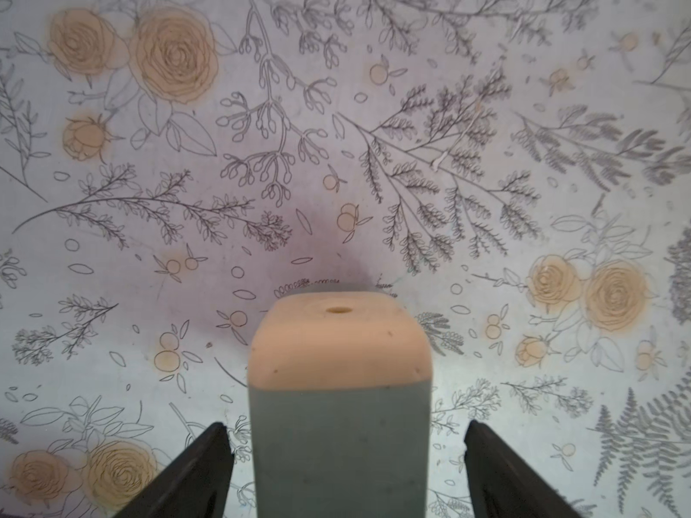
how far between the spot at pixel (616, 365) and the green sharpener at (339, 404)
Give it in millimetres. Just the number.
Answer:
183
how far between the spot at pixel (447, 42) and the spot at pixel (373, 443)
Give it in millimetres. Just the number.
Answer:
168
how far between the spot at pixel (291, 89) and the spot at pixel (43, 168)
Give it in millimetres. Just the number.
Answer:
122
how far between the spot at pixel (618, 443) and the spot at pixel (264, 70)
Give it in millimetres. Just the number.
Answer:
278
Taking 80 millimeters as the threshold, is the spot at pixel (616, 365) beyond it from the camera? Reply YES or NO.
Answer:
YES.
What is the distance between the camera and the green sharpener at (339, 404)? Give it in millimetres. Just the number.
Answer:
76
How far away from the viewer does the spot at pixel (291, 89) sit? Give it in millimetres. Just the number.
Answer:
144
